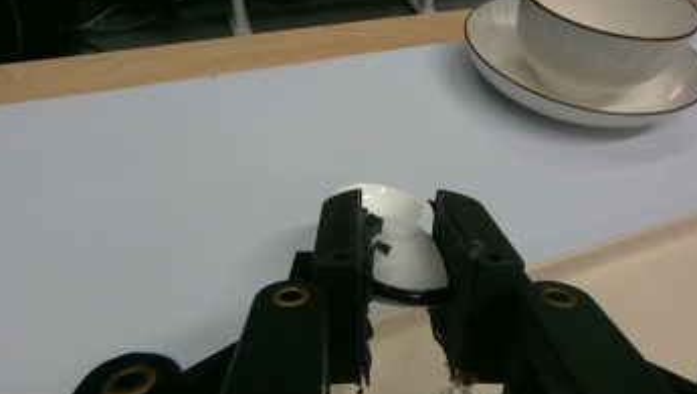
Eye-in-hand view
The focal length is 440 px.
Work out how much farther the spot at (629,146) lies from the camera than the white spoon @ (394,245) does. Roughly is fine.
0.20 metres
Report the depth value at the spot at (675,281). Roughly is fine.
0.22 metres
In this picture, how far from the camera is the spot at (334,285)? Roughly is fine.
0.08 metres
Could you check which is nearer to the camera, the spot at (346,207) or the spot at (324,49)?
The spot at (346,207)
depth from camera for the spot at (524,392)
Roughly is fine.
0.07 metres
